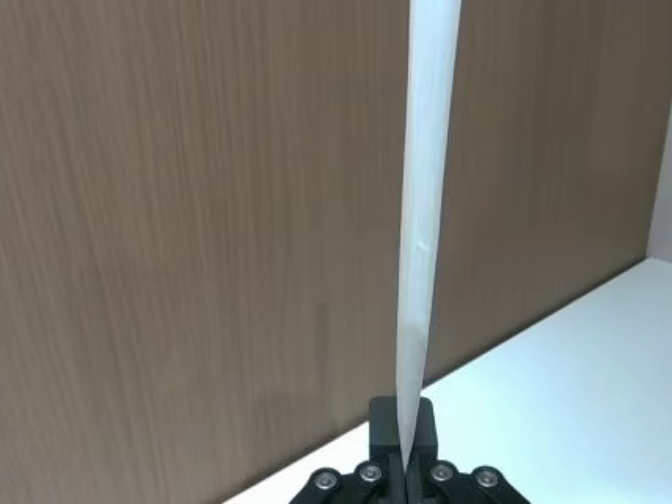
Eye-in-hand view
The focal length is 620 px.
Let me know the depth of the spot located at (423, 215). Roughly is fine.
14 centimeters

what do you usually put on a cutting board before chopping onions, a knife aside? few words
the peeled onions

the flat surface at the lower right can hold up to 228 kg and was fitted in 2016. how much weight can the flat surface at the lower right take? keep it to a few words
up to 228 kg

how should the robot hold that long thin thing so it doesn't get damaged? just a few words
gently, without squeezing or bending it

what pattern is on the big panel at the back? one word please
woodgrain

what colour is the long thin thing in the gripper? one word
white

